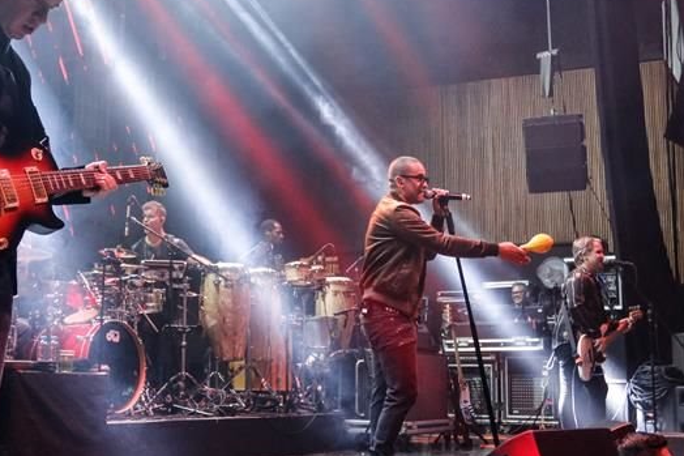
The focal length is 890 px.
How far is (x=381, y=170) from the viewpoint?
15.6 meters

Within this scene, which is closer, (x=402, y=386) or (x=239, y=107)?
(x=402, y=386)

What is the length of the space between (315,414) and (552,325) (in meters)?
4.76

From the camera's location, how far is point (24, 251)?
745 centimetres

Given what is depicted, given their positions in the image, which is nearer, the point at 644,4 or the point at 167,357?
the point at 167,357

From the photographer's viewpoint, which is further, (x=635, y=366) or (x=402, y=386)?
(x=635, y=366)

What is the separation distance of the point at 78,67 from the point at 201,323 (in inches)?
174

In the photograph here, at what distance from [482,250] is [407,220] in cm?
43

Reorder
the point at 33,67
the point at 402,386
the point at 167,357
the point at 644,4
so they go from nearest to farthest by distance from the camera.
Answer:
the point at 402,386, the point at 167,357, the point at 33,67, the point at 644,4

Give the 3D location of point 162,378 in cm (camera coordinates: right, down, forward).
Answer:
(-178, 150, 875)

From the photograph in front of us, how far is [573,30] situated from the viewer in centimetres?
1428

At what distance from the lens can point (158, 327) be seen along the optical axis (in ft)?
28.2

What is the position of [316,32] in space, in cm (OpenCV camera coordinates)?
(-46, -343, 1575)

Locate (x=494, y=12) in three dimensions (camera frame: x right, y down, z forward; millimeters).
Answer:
(2381, -3422, 14639)

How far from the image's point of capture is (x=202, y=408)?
8302 mm

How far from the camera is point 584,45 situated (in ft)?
46.7

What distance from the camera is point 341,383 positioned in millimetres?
9725

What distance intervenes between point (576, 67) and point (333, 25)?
4076 millimetres

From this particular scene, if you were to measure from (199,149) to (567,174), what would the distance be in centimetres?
628

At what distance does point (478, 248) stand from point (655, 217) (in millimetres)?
6596

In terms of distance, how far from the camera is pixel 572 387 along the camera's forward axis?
7.68m

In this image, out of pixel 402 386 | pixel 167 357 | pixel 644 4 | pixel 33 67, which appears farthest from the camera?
pixel 644 4

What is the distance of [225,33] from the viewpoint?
47.6 ft
